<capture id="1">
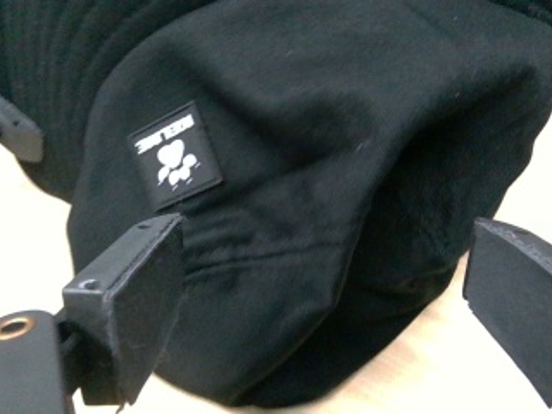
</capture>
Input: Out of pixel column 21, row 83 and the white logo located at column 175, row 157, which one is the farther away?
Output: pixel column 21, row 83
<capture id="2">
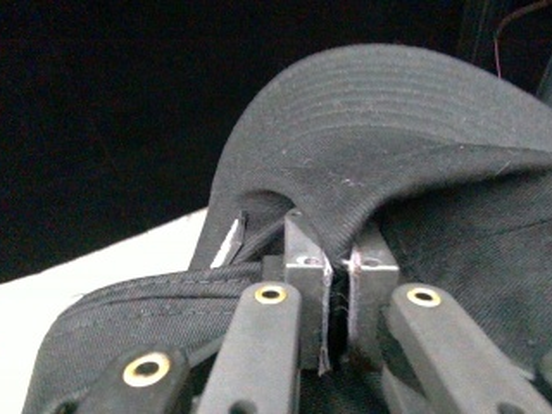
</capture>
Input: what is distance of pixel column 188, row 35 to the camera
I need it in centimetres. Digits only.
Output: 87.4
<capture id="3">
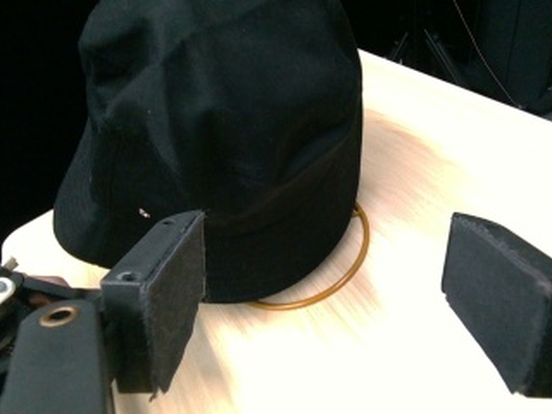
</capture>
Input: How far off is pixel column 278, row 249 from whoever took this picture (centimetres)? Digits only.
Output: 29.6
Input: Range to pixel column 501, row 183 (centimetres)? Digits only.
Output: 34.8
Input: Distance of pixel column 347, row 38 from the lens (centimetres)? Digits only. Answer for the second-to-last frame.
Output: 103.8
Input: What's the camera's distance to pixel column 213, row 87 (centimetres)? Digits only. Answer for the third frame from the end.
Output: 12.7
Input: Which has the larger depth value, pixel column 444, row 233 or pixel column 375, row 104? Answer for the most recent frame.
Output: pixel column 375, row 104
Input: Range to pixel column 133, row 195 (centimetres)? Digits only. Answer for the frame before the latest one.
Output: 109.3
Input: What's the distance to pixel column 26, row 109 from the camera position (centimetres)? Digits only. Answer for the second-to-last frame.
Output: 84.8
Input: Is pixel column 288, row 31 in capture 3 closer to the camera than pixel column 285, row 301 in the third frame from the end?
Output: no
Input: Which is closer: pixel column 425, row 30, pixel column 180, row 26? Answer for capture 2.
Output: pixel column 180, row 26
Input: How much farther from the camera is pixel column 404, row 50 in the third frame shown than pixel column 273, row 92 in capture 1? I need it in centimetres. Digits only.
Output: 128.7
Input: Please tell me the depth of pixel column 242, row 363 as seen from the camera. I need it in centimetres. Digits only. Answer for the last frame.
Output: 30.8
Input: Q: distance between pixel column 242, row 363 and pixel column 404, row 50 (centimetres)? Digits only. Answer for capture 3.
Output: 141.2
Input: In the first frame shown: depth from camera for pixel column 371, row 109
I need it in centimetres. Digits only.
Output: 10.9
